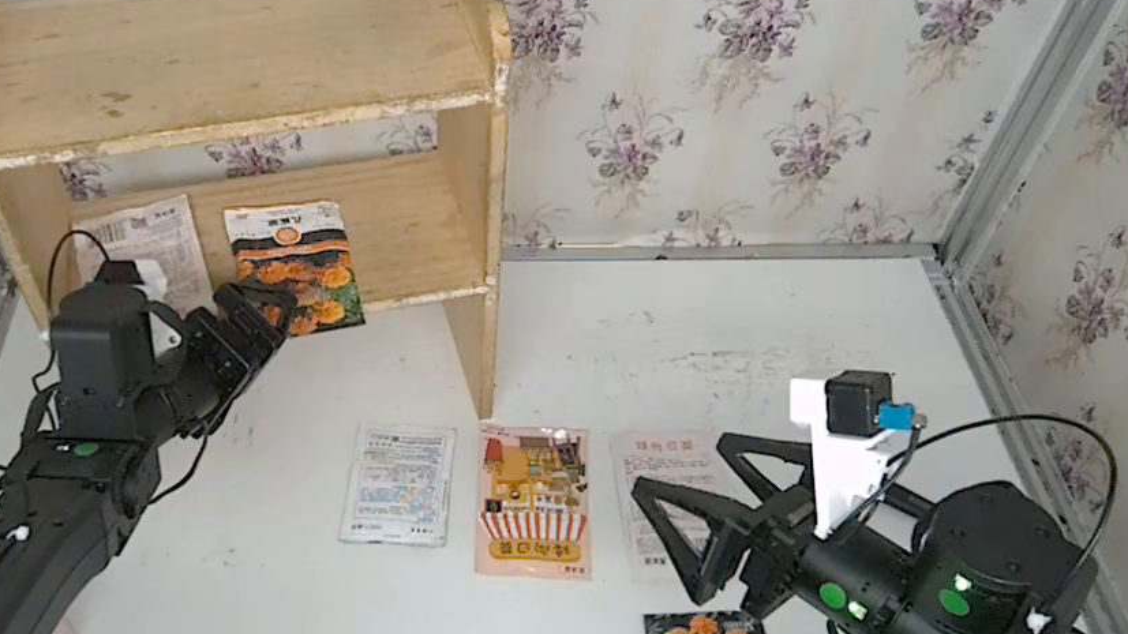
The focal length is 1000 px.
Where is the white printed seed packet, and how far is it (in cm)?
(403, 475), 102.7 cm
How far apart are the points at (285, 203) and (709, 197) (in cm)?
54.3
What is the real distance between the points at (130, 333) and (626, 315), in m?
0.661
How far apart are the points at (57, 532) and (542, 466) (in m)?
0.567
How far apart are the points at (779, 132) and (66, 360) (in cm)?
85.4
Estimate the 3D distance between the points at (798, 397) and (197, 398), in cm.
42.1
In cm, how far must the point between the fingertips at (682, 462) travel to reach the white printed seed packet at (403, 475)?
43.3
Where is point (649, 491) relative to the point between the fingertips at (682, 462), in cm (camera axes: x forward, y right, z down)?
-4.2, -3.0, 1.2
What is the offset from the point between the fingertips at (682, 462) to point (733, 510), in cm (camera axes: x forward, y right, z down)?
-9.6, 0.5, 1.5
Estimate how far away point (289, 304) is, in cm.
81.5
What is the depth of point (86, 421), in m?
0.658
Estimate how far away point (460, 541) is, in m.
0.985
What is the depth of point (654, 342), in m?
1.152
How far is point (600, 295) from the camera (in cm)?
120.5
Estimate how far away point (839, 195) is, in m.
1.227
